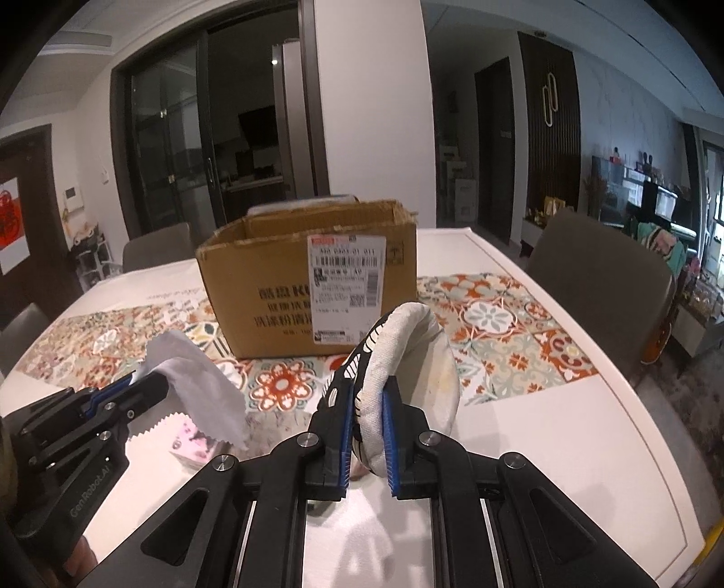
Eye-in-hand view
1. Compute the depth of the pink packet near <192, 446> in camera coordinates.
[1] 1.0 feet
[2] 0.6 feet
2
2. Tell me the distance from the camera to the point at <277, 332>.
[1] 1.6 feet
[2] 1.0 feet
2
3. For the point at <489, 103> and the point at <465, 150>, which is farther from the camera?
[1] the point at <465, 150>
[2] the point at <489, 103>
1
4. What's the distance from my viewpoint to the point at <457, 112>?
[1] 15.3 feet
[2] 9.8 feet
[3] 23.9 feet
2
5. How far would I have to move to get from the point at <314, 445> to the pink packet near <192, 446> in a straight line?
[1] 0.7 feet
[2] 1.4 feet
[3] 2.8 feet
1
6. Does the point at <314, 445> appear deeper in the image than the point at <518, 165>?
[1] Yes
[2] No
2
